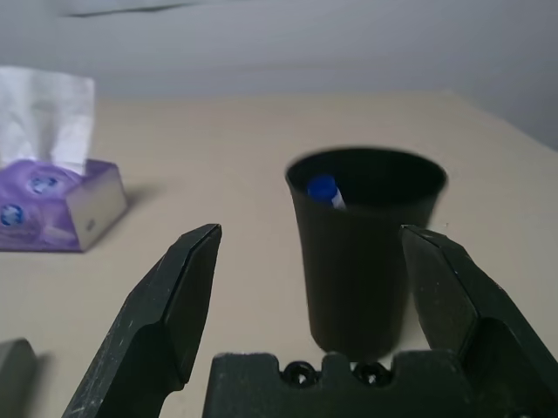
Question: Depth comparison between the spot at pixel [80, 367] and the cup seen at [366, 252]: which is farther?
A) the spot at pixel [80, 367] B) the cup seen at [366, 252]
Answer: A) the spot at pixel [80, 367]

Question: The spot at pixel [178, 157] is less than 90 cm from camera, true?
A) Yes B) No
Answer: A) Yes

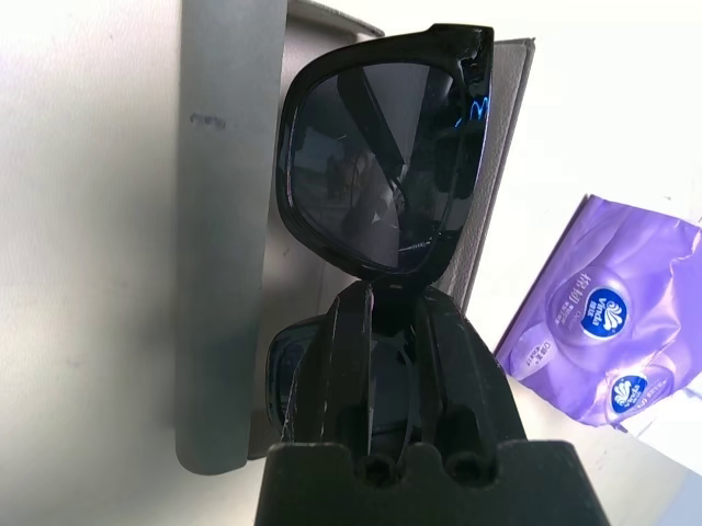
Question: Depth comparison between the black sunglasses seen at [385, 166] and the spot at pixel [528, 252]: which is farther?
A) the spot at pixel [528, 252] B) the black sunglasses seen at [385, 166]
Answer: A) the spot at pixel [528, 252]

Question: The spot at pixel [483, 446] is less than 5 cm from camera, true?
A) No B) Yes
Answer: A) No

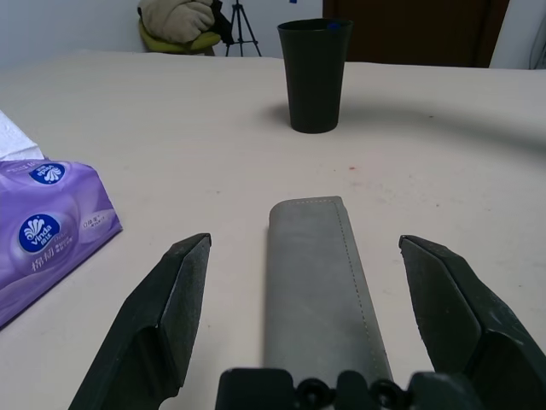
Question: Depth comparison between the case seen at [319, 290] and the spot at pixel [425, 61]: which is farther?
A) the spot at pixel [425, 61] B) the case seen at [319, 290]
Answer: A) the spot at pixel [425, 61]

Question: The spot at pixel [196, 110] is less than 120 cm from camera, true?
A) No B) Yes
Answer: B) Yes

